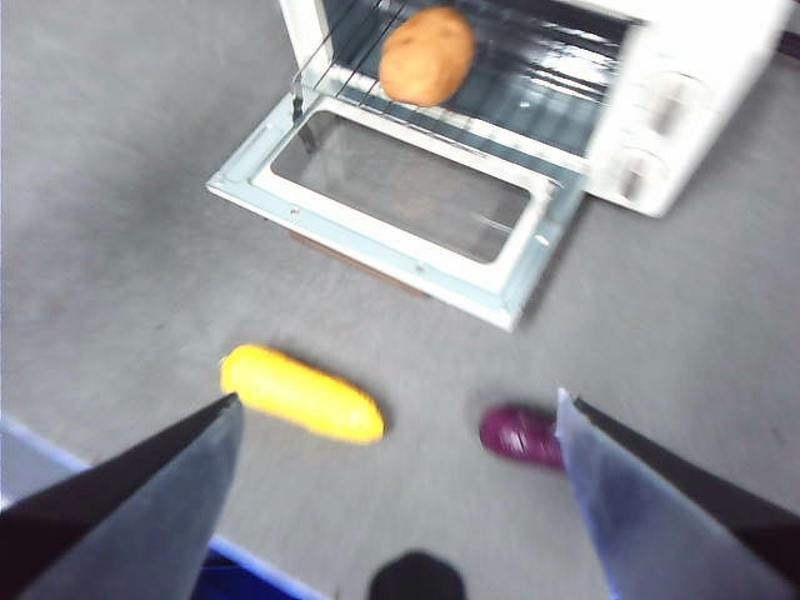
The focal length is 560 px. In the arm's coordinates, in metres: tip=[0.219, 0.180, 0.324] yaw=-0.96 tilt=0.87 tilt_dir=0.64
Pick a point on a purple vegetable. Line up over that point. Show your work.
Purple vegetable: pixel (515, 431)
Where the gripper would land: (418, 539)
Error right in the image ≈ 0.068 m
Error up in the image ≈ 0.066 m
Image right, in the arm's axes = (cos(yaw), sin(yaw)) = (cos(-0.96), sin(-0.96)) = (0.574, -0.819)
Image up, in the arm's axes = (-sin(yaw), cos(yaw)) = (0.819, 0.574)
Move = error right × image right + error up × image up = 0.068 × (0.574, -0.819) + 0.066 × (0.819, 0.574) = (0.093, -0.018) m
Goal = tip + move = (0.219, 0.180) + (0.093, -0.018) = (0.312, 0.162) m
Distance to move = √(0.093² + (-0.018)²) = 0.095 m
Lined up to begin with (within 0.02 m)? 0.095 ≥ 0.02, so no
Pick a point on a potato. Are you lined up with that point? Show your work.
Potato: pixel (429, 53)
Where the gripper would land: (418, 539)
Error right in the image ≈ 0.008 m
Error up in the image ≈ 0.319 m
Image right, in the arm's axes = (cos(yaw), sin(yaw)) = (cos(-0.96), sin(-0.96)) = (0.574, -0.819)
Image up, in the arm's axes = (-sin(yaw), cos(yaw)) = (0.819, 0.574)
Move = error right × image right + error up × image up = 0.008 × (0.574, -0.819) + 0.319 × (0.819, 0.574) = (0.266, 0.177) m
Goal = tip + move = (0.219, 0.180) + (0.266, 0.177) = (0.485, 0.357) m
Distance to move = √(0.266² + 0.177²) = 0.320 m
Lined up (within 0.02 m)? 0.320 ≥ 0.02, so no
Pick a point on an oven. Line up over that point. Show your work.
Oven: pixel (440, 169)
Where the gripper would land: (418, 539)
Error right in the image ≈ 0.020 m
Error up in the image ≈ 0.327 m
Image right, in the arm's axes = (cos(yaw), sin(yaw)) = (cos(-0.96), sin(-0.96)) = (0.574, -0.819)
Image up, in the arm's axes = (-sin(yaw), cos(yaw)) = (0.819, 0.574)
Move = error right × image right + error up × image up = 0.020 × (0.574, -0.819) + 0.327 × (0.819, 0.574) = (0.279, 0.171) m
Goal = tip + move = (0.219, 0.180) + (0.279, 0.171) = (0.498, 0.351) m
Distance to move = √(0.279² + 0.171²) = 0.327 m
Lined up to begin with (within 0.02 m)? 0.327 ≥ 0.02, so no
